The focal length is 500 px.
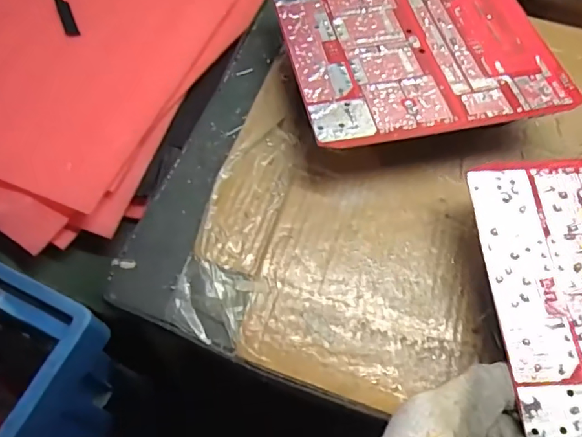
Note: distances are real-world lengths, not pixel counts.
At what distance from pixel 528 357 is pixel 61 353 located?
26.5 cm

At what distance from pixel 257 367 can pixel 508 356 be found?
0.148 m

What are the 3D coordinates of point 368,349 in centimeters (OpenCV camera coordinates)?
(5.0, 8.4, 32.8)

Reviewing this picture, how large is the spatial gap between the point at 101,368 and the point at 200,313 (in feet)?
0.281

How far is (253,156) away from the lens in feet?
1.278

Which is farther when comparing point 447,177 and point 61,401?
point 447,177

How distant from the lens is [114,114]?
1.597ft

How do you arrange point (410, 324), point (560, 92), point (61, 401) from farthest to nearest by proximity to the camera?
point (560, 92) → point (410, 324) → point (61, 401)

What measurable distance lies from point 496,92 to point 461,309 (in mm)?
160

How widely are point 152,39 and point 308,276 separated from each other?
1.090 feet

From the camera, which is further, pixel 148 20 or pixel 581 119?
pixel 148 20

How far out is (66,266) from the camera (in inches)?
17.64

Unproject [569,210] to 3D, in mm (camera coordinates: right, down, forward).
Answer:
(179, -5, 336)

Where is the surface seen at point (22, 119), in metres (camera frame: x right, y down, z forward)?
(-0.258, -0.095, 0.468)

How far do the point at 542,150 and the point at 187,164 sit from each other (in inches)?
11.07

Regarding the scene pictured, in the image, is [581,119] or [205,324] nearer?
[205,324]

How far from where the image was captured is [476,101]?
37.1 centimetres

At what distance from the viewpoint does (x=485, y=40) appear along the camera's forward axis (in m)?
0.403

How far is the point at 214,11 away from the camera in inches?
21.36

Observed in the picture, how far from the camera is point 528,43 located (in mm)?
403

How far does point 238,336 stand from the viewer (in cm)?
32.2

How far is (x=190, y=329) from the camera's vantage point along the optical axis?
324 mm

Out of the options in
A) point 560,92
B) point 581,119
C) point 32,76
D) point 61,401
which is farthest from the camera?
point 32,76
